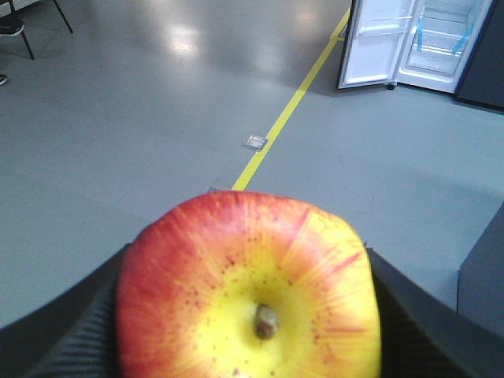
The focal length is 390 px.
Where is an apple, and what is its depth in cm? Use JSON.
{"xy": [246, 283], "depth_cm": 9.3}
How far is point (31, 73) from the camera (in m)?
2.563
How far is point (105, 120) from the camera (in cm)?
218.9
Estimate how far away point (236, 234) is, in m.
0.094
